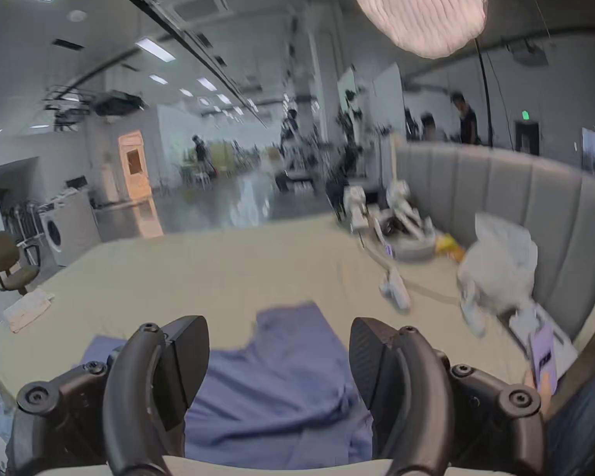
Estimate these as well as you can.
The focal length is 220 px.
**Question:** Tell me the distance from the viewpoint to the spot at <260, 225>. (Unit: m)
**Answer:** By my estimate, the spot at <260, 225> is 1.15 m from the camera.

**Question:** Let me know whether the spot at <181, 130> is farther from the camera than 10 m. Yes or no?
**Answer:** no

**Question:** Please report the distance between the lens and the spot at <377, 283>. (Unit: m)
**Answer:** Looking through the camera, the spot at <377, 283> is about 0.61 m away.

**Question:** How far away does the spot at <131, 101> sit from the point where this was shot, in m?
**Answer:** The z-distance from the camera to the spot at <131, 101> is 4.61 m.

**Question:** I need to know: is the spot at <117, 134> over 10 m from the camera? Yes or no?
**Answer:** no

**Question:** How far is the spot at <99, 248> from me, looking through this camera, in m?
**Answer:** The spot at <99, 248> sits 1.04 m from the camera.

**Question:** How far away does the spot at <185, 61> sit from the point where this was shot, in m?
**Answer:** The spot at <185, 61> appears at a camera distance of 4.98 m.

